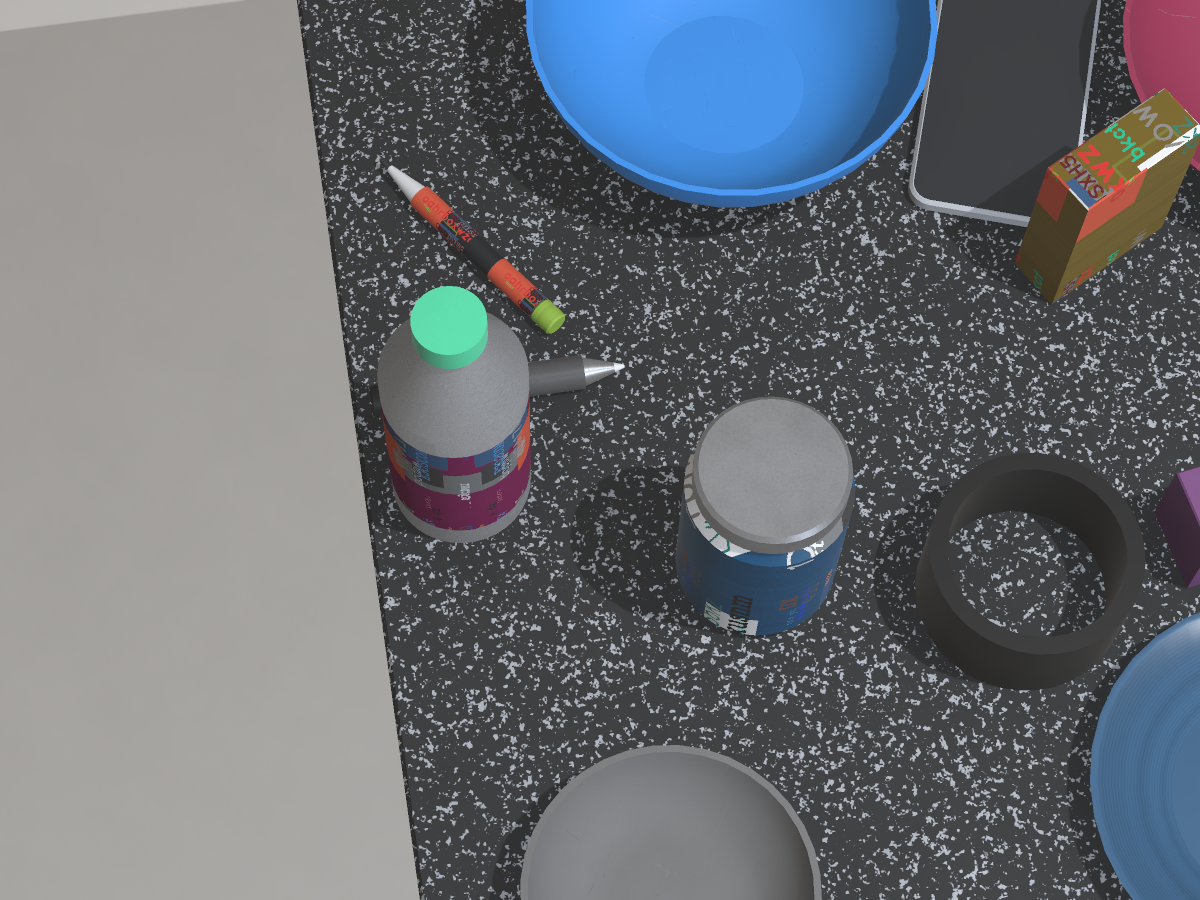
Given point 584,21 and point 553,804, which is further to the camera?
point 584,21

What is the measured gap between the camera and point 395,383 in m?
1.063

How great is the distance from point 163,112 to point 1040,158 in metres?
0.907

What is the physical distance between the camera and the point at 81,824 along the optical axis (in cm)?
175.0

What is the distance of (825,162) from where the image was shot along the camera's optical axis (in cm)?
122.3

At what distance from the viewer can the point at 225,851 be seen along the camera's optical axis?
5.724ft

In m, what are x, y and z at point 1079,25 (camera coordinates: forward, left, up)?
(1.269, -0.230, 0.204)

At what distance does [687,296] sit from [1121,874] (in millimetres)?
326

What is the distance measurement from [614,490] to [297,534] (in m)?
0.692

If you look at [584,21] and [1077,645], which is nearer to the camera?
[1077,645]

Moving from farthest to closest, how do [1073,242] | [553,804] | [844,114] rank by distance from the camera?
[844,114]
[1073,242]
[553,804]

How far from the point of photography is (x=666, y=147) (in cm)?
124.2

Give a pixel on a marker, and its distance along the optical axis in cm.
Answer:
(479, 252), 121.1 cm

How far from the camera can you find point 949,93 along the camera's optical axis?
49.33 inches

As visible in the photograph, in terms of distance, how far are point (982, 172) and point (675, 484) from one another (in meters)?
0.213

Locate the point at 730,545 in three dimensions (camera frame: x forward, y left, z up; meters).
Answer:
(1.069, -0.053, -0.039)

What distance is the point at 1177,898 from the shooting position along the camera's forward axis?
109.6 cm

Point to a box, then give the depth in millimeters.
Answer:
(1107, 195), 1138 millimeters

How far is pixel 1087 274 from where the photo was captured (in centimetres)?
121.6
